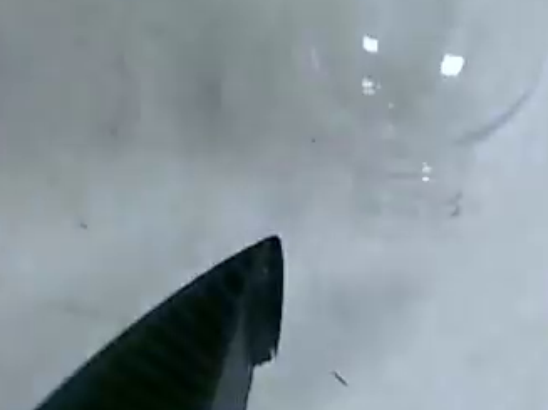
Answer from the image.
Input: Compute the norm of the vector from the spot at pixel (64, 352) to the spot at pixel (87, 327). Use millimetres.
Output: Roughly 7 mm
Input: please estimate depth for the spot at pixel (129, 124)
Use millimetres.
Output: Roughly 146 mm
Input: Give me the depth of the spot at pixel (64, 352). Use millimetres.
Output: Roughly 155 mm
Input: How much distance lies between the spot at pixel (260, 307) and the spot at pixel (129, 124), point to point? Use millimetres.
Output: Roughly 45 mm
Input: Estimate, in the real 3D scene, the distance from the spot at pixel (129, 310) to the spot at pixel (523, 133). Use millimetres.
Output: Roughly 85 mm
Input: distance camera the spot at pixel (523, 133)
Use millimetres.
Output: Roughly 144 mm
